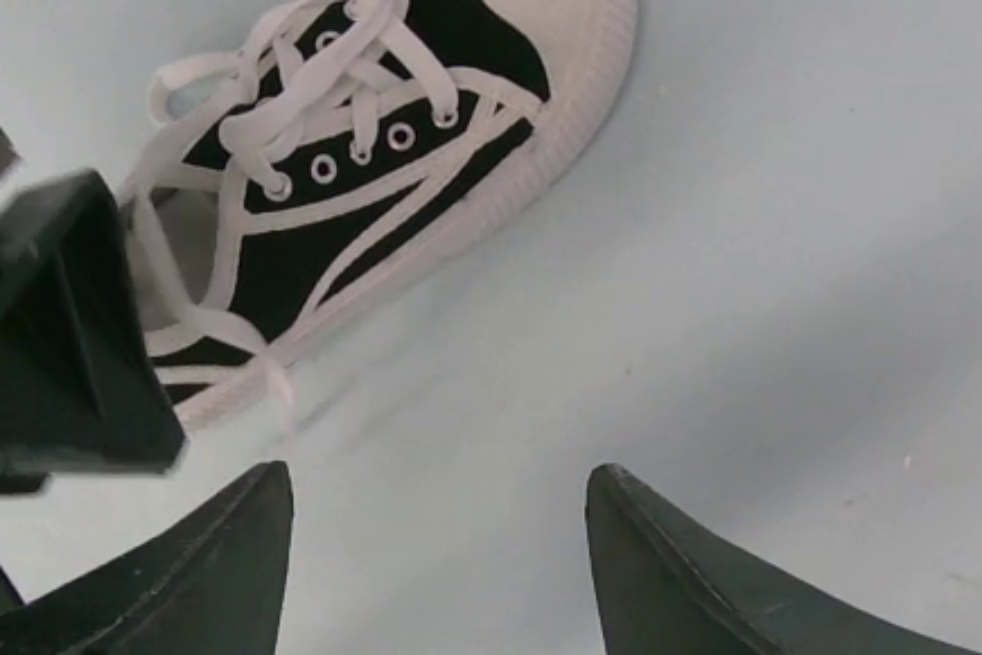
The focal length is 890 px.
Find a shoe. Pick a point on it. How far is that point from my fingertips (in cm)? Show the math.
Where the fingertips would meet: pixel (436, 479), depth ≈ 14.9 cm
Shoe: pixel (396, 109), depth ≈ 27.9 cm
Ahead = object depth - fingertip depth = 27.9 - 14.9 = 13.0 cm
Right of the fingertips ≈ -1.4 cm
Down from the fingertips ≈ -10.2 cm
Straight-line distance = √(ahead² + right² + down²) = √(13.0² + (-1.4)² + (-10.2)²) = 16.6 cm
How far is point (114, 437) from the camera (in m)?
0.203
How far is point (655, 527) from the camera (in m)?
0.111
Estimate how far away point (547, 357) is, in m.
0.319
